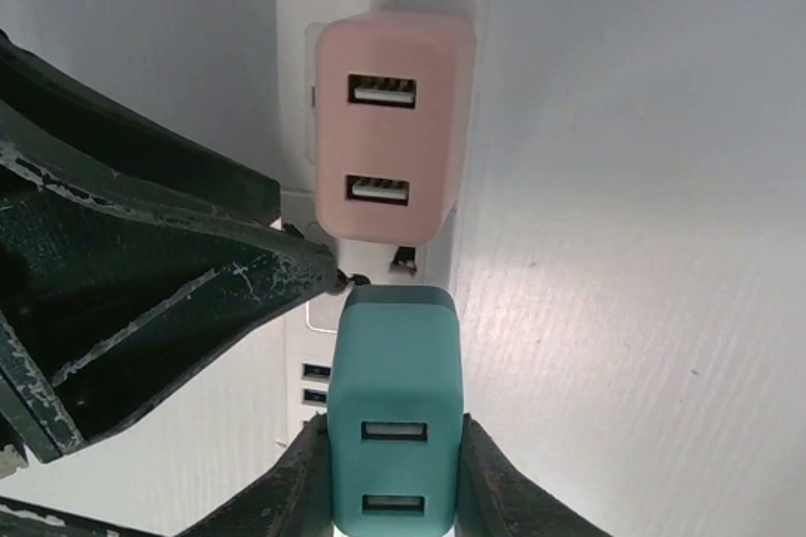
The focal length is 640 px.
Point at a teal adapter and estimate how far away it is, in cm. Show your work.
Position in the image: (396, 384)
Endpoints: (327, 412), (463, 412)
Size in pixels = 463 - 327 = 136 px
Actual size ≈ 2.5 cm
Distance = focal length * actual size / size in pixels = 640 * 2.5 / 136 = 11.8 cm
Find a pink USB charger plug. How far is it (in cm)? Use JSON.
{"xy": [391, 55], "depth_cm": 11.1}
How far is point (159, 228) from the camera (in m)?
0.137
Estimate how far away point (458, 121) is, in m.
0.123
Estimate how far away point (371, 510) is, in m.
0.129
